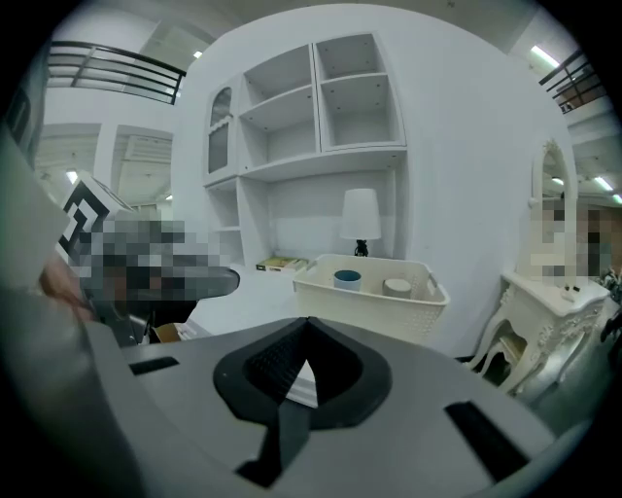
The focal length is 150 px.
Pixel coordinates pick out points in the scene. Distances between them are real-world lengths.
> Judging from the image, how far is point (212, 226) from point (360, 304)?
Roughly 88.3 centimetres.
> Judging from the image, how far is point (274, 278) from point (333, 137)?
Roughly 71.9 centimetres.
> Judging from the image, how far is point (426, 273) from point (345, 117)?
Roughly 79.6 centimetres.
> Estimate the camera's range to point (345, 117).
Roughly 59.6 centimetres.
